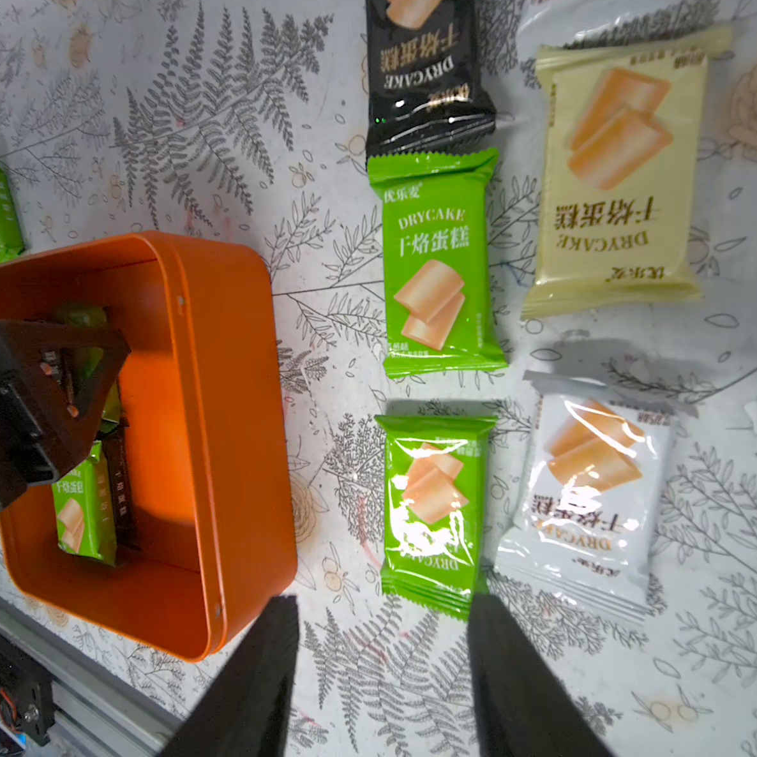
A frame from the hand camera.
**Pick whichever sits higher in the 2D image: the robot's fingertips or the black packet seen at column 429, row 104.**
the black packet seen at column 429, row 104

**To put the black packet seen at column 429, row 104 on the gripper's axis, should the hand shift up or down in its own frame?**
up

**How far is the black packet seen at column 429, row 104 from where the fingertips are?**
roughly 15.8 centimeters

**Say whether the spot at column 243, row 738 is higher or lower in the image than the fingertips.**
lower

